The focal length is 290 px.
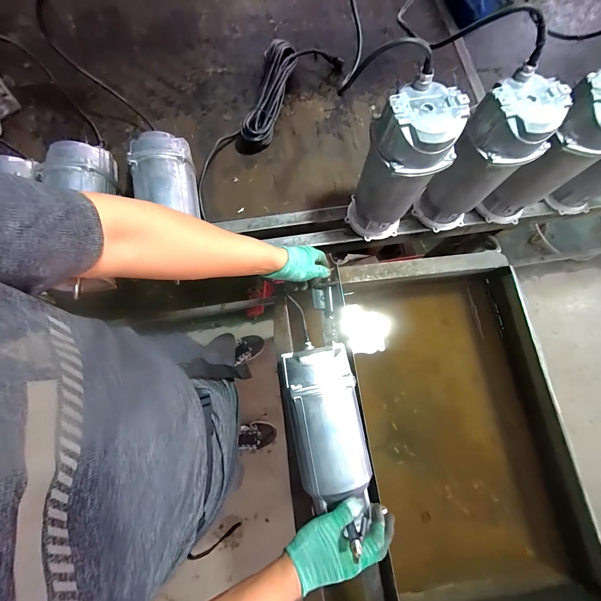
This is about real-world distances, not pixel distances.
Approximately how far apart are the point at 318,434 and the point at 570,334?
5.946 ft

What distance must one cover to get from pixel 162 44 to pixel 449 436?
1.41 metres

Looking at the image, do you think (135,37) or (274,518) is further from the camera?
(274,518)

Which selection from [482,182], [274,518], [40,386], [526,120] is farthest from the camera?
[274,518]

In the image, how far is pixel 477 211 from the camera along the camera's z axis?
711 mm

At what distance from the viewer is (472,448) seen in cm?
75.6

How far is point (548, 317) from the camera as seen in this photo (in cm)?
155.0

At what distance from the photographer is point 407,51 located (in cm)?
81.0

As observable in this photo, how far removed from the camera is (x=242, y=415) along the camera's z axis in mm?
1384

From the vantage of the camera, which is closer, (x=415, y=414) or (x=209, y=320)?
(x=415, y=414)

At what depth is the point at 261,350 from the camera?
137.9 cm

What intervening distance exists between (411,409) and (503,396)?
236 mm

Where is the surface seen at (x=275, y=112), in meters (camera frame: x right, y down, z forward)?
(-0.066, -0.488, 0.742)

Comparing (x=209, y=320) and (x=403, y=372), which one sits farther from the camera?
(x=209, y=320)

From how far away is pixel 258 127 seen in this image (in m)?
0.73

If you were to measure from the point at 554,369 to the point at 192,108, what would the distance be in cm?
196.6

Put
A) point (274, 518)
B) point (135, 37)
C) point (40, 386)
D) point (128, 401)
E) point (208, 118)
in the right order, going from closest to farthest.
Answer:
point (40, 386), point (128, 401), point (208, 118), point (135, 37), point (274, 518)

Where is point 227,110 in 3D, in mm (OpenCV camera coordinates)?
(-203, -527, 793)

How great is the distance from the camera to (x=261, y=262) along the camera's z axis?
1.546 ft

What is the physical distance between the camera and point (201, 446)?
34.9cm

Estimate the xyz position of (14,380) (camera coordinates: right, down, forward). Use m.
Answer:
(-0.172, 0.048, 0.171)

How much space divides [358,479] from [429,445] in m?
0.43

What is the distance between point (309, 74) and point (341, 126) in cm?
21.4
